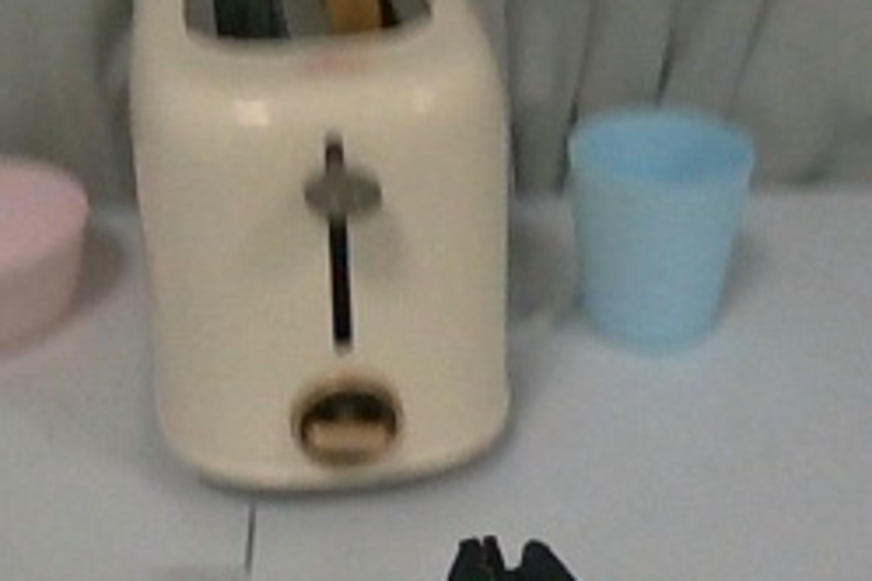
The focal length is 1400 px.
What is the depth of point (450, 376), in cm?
49.1
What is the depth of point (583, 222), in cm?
59.0
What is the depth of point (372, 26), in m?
0.505
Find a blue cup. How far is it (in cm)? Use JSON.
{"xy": [649, 257], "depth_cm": 57.5}
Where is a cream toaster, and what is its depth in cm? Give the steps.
Location: (320, 169)
Edges: (140, 207), (507, 187)
Size in the image = √((507 - 140)² + (207 - 187)²) = 368 px
Actual size ≈ 12.5 cm
Depth = focal length × actual size / size in the image = 1400 × 12.5 / 368 = 47.6 cm
